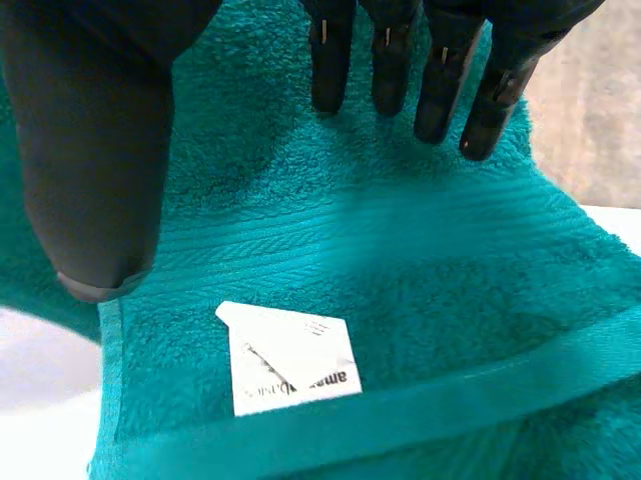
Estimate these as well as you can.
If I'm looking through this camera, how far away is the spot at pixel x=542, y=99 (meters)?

0.550 m.

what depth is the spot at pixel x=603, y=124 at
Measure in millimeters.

514 mm.

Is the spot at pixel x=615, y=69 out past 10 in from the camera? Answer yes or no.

Yes.

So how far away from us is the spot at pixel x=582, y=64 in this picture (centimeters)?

51.3 cm.

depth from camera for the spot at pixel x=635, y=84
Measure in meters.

0.486 m.

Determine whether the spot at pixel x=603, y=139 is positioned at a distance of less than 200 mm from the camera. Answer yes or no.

No.

